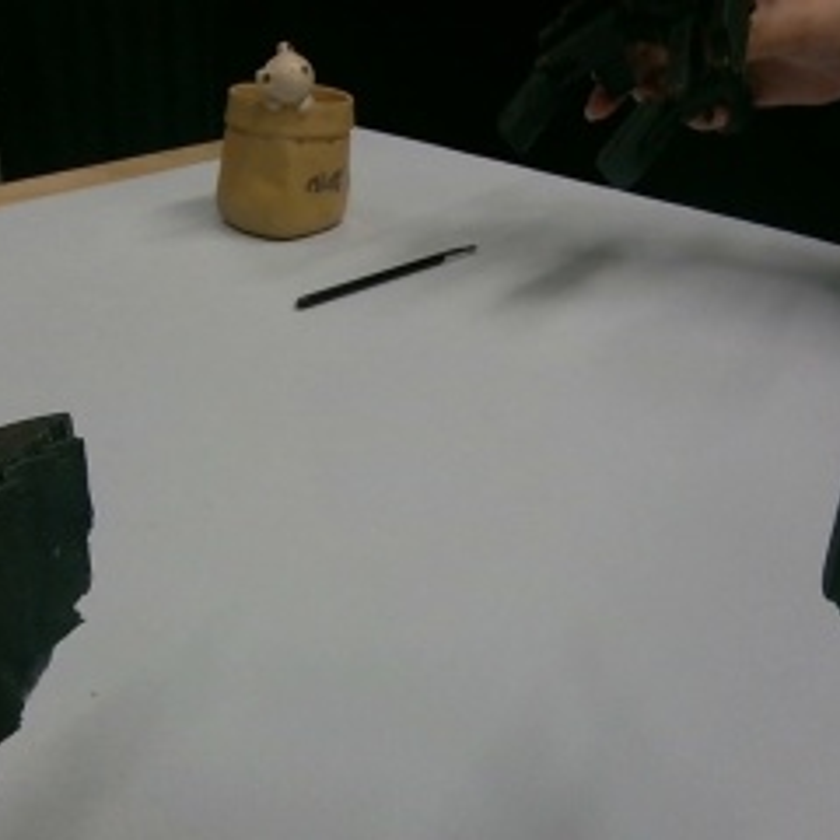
Any idea how wide the tan cup at (285, 148) is? Answer: The tan cup at (285, 148) has a width of 75 mm.
